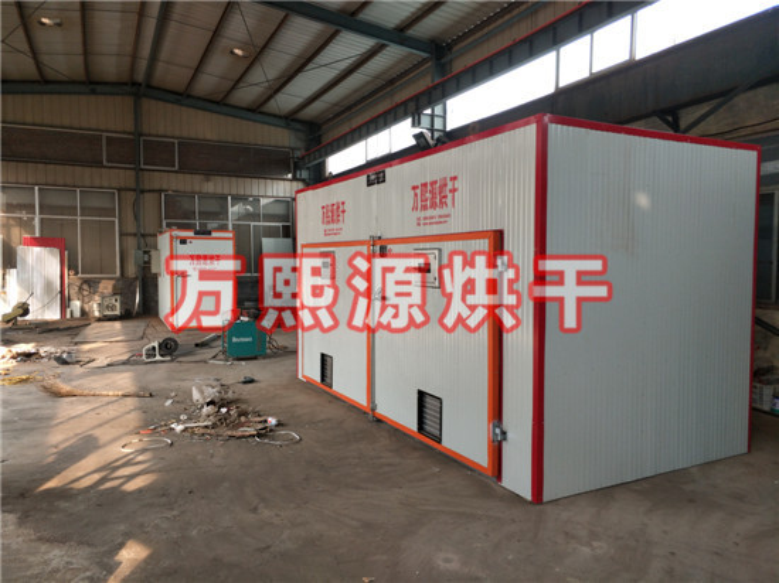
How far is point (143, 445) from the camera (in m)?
4.588
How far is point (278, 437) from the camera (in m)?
4.718
